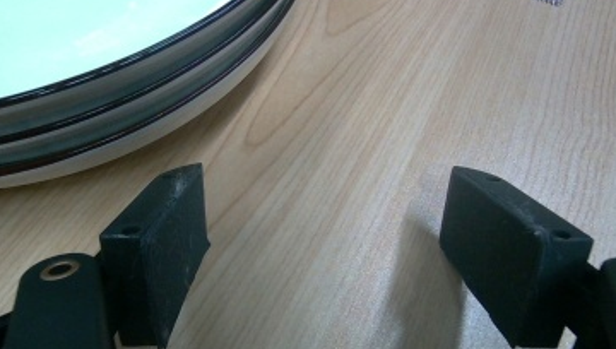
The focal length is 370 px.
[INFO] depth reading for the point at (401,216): 11 cm
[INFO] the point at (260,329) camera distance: 9 cm
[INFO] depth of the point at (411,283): 10 cm
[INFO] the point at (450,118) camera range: 13 cm
